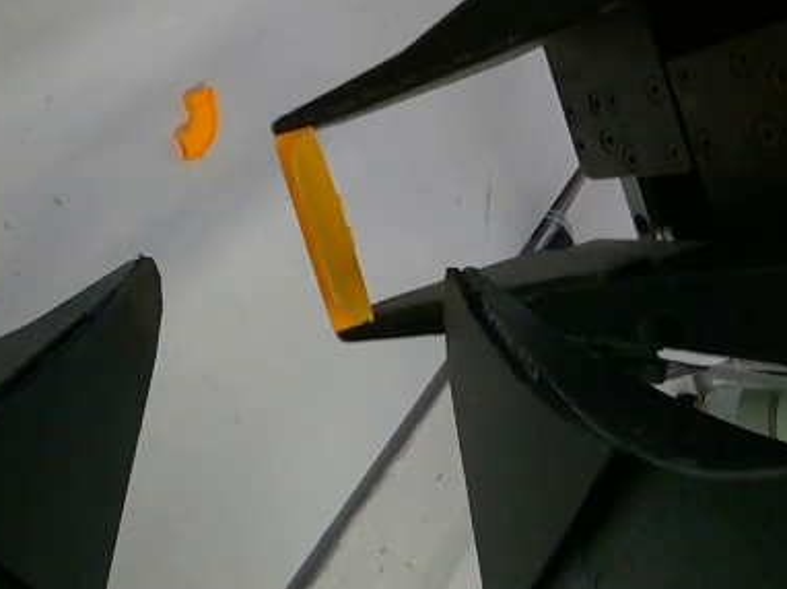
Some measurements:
> if the hand moves 0.41 inches straight ahead, does it still fall short of the thin slab located at (324, 229)
Format: JSON
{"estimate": true}
